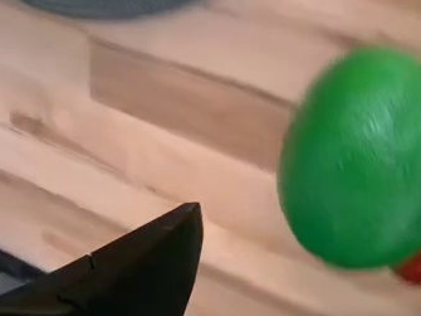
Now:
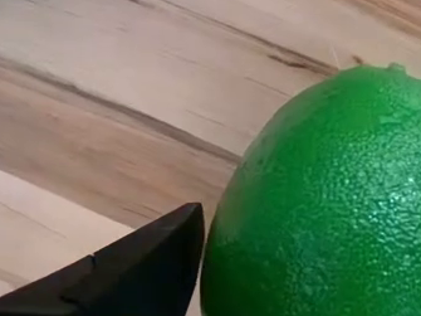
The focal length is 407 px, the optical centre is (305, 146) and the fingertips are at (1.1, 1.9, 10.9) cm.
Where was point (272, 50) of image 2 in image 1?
[324, 34]
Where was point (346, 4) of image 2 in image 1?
out of view
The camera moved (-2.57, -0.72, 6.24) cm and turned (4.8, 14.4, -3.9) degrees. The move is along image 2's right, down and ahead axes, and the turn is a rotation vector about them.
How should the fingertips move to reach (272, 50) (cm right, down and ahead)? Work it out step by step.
Same point in image 1: (324, 34)
Lens distortion: small
Corrected for the turn = (324, 34) rotated by (-4.8, -14.4, 3.9) degrees = (228, 66)
Parallax in x = 228 − 272 = -44 px
Pixels from centre = 228 − 305 = -77 px
Depth = (focal length × move right − pixels from centre × move ahead) ÷ parallax = (407 × (-2.57) − (-77) × 6.24) ÷ (-44) = (-1045.99 − (-480.48)) ÷ (-44) = -565.51 ÷ (-44) = 12.9 cm
Right of the camera = (x − centre x) × depth ÷ focal length = (272 − 305) × 12.9 ÷ 407 = -1.0 cm
Down from the camera = (y − centre y) × depth ÷ focal length = (50 − 146) × 12.9 ÷ 407 = -3.0 cm
From the fingertips = (right, down, depth) − fingertips = (-1.0, -3.0, 12.9) − (1.1, 1.9, 10.9) = (-2.1, -4.9, 2.0) cm
If I closed now, would that point be between the fingertips? no
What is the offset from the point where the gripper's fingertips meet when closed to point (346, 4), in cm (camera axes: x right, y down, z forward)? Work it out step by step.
Same point in image 1: out of view, so can't triangulate
Depth by eye ≈ 11.4 cm
Right of the camera = (x − centre x) × depth ÷ focal length = (346 − 305) × 11.4 ÷ 407 = 1.1 cm
Down from the camera = (y − centre y) × depth ÷ focal length = (4 − 146) × 11.4 ÷ 407 = -4.0 cm
From the fingertips = (right, down, depth) − fingertips = (1.1, -4.0, 11.4) − (1.1, 1.9, 10.9) = (0.0, -5.9, 0.5) cm
If I closed now, would that point be between the fingertips? no
